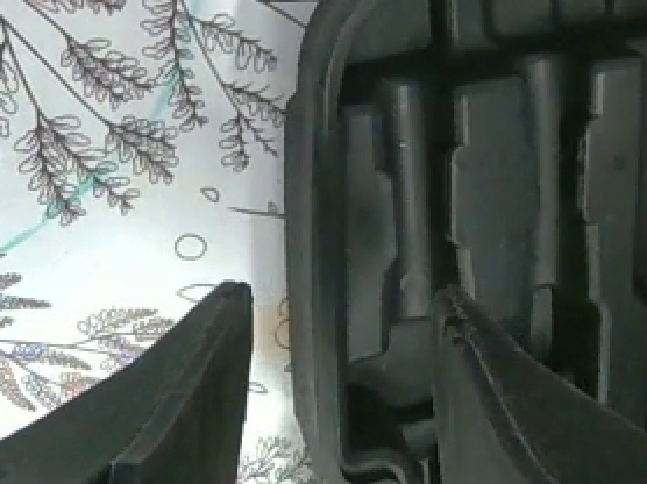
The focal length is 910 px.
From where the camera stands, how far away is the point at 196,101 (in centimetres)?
17.3

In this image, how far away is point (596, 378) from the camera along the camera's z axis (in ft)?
0.660

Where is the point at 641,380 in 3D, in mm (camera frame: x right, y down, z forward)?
(72, 31, 205)

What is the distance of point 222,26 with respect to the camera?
0.557ft

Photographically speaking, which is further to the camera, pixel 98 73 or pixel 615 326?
pixel 615 326

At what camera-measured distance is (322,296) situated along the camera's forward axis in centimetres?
16.3

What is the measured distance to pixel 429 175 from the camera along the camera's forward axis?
0.168 metres

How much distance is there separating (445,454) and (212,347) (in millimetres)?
39

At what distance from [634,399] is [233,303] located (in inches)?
4.44

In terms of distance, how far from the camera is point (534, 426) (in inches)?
3.45

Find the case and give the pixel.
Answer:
(378, 15)

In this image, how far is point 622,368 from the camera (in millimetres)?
201

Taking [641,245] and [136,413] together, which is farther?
[641,245]

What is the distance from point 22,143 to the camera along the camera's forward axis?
166mm

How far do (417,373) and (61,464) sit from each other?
13.1cm

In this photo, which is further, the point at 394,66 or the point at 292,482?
the point at 292,482

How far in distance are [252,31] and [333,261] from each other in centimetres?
4.7

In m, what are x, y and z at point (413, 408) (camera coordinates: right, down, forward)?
(0.020, 0.037, 0.202)
